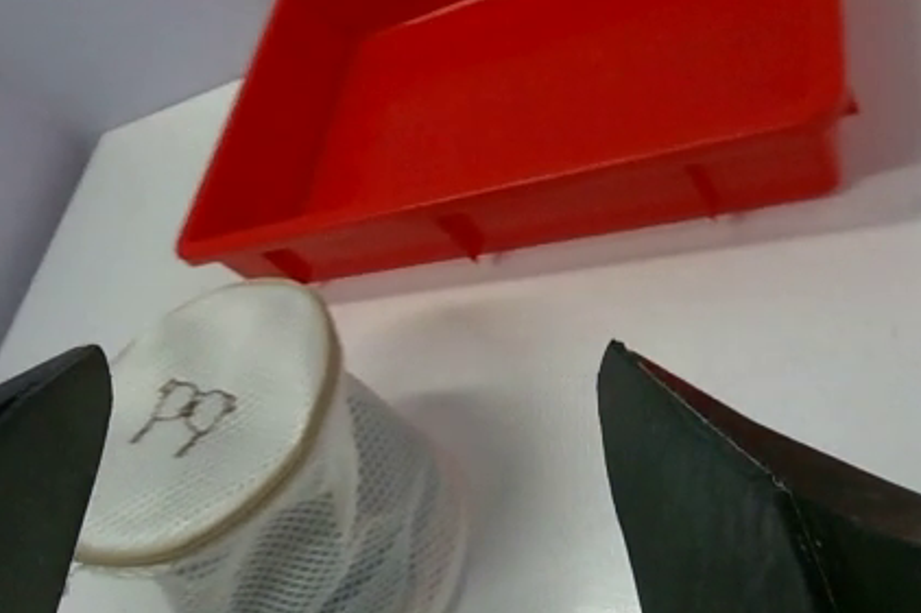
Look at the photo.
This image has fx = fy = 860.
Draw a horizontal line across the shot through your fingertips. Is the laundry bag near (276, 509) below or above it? below
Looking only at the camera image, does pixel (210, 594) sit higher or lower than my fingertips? lower
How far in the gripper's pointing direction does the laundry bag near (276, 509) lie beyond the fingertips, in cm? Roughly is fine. 7
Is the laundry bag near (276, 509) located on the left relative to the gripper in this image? yes
